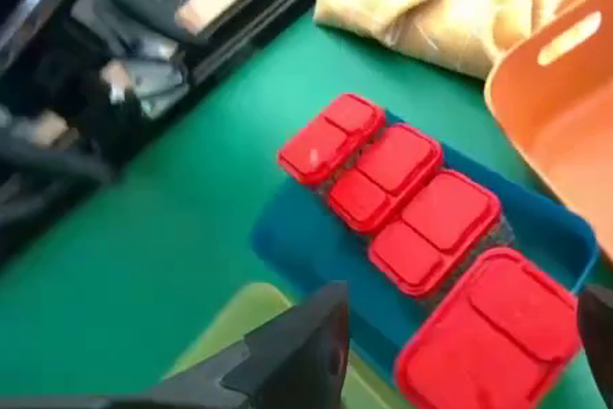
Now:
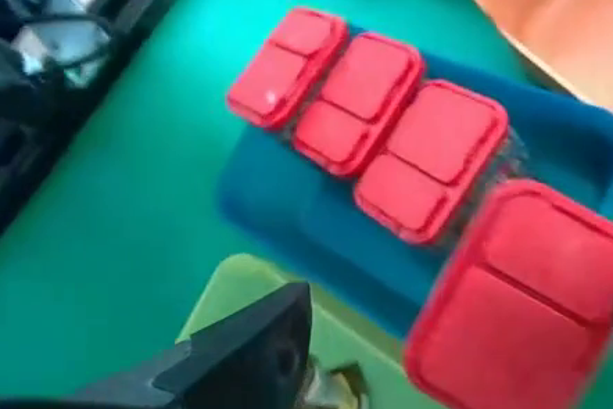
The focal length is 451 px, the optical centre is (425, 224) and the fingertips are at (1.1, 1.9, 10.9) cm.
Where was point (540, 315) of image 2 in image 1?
[506, 351]
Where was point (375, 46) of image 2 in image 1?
[406, 135]
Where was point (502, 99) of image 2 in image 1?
[498, 192]
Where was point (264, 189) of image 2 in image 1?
[292, 232]
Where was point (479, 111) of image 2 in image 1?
[478, 198]
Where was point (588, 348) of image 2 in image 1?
[539, 382]
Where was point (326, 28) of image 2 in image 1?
[369, 113]
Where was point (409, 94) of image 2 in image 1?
[426, 177]
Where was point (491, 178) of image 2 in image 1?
[481, 252]
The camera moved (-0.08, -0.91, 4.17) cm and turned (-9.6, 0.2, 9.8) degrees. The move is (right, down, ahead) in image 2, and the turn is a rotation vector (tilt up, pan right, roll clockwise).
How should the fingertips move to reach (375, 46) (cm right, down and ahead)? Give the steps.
Match in image 1: (406, 135)
Lens distortion: small, but the shift is too small to rely on once the turn is undone
Depth by eye ≈ 20.4 cm
Right of the camera = (x - centre x) × depth / focal length = (375 - 425) × 20.4 / 451 = -2.3 cm
Down from the camera = (y - centre y) × depth / focal length = (46 - 224) × 20.4 / 451 = -8.1 cm
From the fingertips = (right, down, depth) - fingertips = (-2.3, -8.1, 20.4) - (1.1, 1.9, 10.9) = (-3.4, -10.0, 9.5) cm
Would closing now pinch that exact spot? no
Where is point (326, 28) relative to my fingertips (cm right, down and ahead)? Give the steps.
Match in image 1: (369, 113)
Lens distortion: small, but the shift is too small to rely on once the turn is undone
Depth by eye ≈ 21.2 cm
Right of the camera = (x - centre x) × depth / focal length = (326 - 425) × 21.2 / 451 = -4.7 cm
Down from the camera = (y - centre y) × depth / focal length = (28 - 224) × 21.2 / 451 = -9.2 cm
From the fingertips = (right, down, depth) - fingertips = (-4.7, -9.2, 21.2) - (1.1, 1.9, 10.9) = (-5.8, -11.1, 10.3) cm
Would closing now pinch that exact spot? no
